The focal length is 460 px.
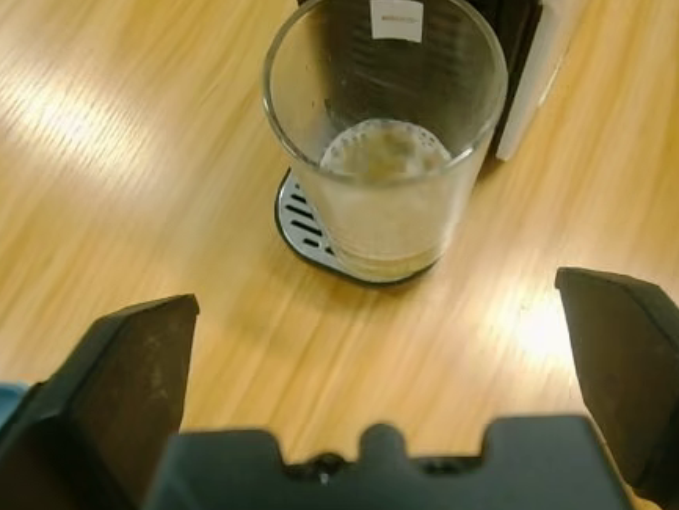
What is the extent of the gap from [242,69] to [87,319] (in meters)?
0.165

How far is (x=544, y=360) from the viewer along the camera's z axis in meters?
0.209

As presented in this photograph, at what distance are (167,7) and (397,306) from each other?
24.1 cm

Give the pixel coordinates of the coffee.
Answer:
(372,165)

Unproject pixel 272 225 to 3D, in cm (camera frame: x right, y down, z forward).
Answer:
(-3.5, -1.5, 25.5)

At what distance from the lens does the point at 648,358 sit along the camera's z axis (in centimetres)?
7.8

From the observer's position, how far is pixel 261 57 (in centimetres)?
30.0

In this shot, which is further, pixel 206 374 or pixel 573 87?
pixel 573 87

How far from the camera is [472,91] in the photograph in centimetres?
16.0

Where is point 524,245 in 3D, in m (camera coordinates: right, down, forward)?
(0.094, -0.005, 0.234)

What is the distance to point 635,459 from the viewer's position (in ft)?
0.255

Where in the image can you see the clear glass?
(384, 127)

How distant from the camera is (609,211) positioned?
23.6 centimetres

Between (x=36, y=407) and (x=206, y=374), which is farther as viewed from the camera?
(x=206, y=374)

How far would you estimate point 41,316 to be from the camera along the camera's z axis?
25.0cm

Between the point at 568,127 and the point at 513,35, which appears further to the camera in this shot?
the point at 568,127

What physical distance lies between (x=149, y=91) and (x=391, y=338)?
0.204m

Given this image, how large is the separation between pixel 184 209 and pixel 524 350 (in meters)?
0.192

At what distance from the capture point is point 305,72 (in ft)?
0.557
